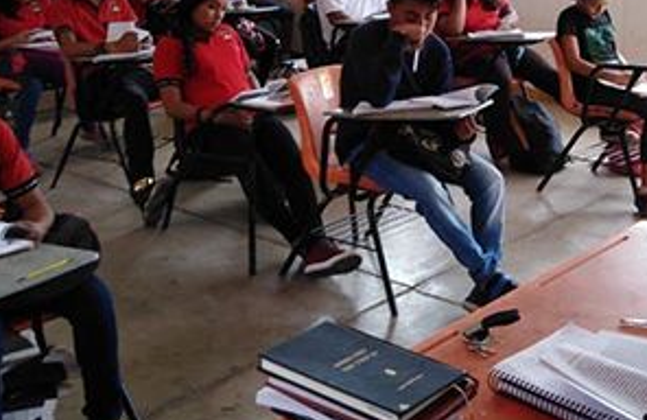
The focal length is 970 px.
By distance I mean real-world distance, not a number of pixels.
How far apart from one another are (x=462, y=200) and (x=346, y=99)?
1.39 m

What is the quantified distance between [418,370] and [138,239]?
322 cm

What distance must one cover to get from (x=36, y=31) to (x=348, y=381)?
4980 mm

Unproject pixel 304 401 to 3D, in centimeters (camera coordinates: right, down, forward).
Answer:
(-2, 25, 130)

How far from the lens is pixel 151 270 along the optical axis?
4014 millimetres

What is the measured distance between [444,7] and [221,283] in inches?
84.6

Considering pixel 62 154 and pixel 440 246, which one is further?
pixel 62 154

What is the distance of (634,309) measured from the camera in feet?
5.54

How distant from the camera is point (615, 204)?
184 inches

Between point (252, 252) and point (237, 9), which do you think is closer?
point (252, 252)

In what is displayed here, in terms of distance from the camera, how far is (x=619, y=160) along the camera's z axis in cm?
524

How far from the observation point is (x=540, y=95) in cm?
674

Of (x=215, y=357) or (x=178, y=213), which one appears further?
(x=178, y=213)

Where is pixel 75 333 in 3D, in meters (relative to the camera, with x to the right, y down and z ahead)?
(-0.61, 0.31, 2.48)

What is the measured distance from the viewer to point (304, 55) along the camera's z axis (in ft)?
25.6

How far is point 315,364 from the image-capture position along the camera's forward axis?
132cm

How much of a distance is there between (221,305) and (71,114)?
374 centimetres

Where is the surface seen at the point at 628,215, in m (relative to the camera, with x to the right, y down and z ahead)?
(1.45, 0.03, 4.51)

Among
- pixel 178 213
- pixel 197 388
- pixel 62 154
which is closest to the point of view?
pixel 197 388

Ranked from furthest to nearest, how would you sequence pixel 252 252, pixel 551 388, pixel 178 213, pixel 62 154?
pixel 62 154 > pixel 178 213 > pixel 252 252 > pixel 551 388

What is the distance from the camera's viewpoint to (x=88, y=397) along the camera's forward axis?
2558mm

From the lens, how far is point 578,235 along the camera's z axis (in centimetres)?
426

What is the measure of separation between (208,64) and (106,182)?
4.28 ft
